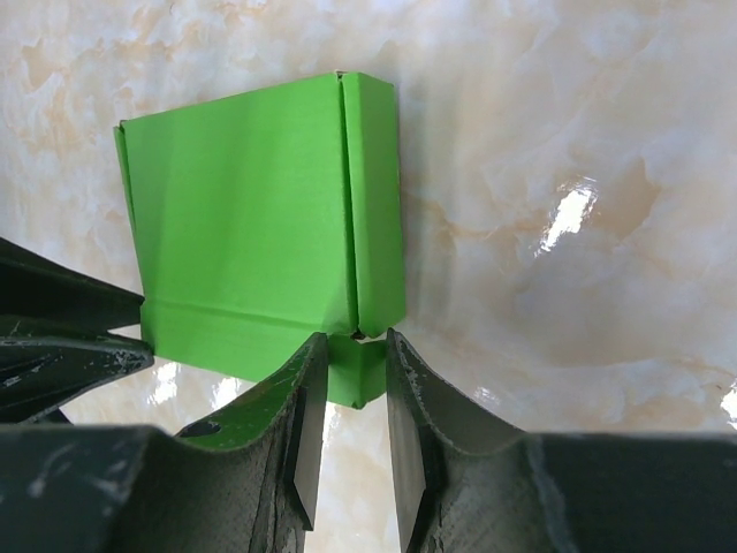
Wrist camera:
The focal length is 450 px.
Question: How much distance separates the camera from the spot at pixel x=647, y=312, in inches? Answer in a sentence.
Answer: The estimated depth of the spot at pixel x=647, y=312 from the camera is 4.8in.

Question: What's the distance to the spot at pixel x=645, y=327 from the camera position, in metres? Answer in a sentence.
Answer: The spot at pixel x=645, y=327 has a depth from the camera of 0.124m.

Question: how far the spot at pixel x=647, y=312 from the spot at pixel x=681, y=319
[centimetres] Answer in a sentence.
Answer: The distance of the spot at pixel x=647, y=312 from the spot at pixel x=681, y=319 is about 0.8cm.

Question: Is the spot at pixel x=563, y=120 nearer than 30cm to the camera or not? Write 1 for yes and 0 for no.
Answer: 1

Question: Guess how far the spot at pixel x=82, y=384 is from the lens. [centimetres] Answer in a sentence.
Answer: Looking through the camera, the spot at pixel x=82, y=384 is about 19.7cm away.

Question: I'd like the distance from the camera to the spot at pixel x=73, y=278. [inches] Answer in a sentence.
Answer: In this image, the depth of the spot at pixel x=73, y=278 is roughly 7.9in.

